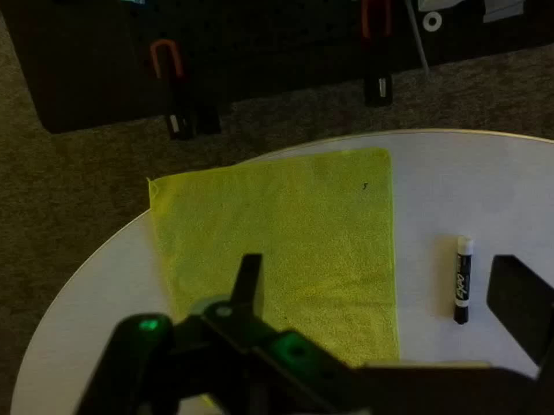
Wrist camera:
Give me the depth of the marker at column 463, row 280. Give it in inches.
21.3 inches.
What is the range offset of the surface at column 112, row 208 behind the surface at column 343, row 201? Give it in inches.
38.2 inches.
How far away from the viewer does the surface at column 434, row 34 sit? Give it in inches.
17.5 inches.
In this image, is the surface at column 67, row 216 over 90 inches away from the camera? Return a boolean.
False
